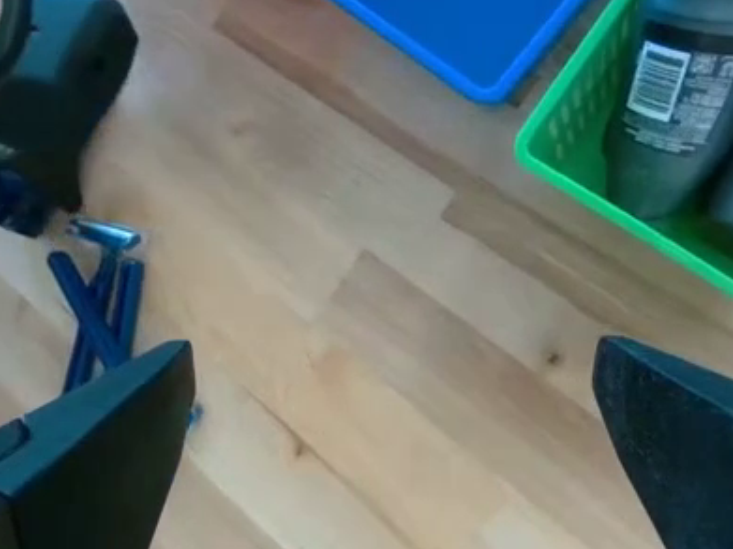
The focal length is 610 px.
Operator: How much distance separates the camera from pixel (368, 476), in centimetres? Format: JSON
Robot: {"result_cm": 27.2}
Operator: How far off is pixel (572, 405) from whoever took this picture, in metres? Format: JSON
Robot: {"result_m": 0.251}
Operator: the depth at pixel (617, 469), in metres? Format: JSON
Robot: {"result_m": 0.245}
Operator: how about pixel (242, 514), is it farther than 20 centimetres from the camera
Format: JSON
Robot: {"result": true}
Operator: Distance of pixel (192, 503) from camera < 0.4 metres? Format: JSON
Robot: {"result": true}
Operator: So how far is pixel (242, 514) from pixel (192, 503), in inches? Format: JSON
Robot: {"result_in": 1.1}
